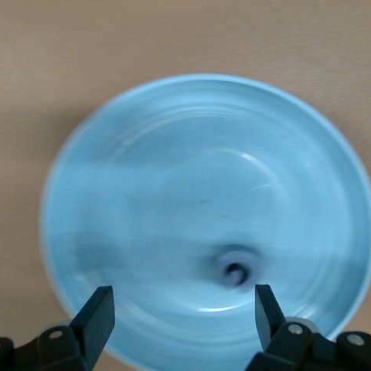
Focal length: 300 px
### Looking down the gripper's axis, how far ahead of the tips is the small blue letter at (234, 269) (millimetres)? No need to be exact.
31 millimeters

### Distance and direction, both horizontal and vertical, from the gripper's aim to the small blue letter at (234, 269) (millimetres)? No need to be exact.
right 31 millimeters, up 2 millimeters

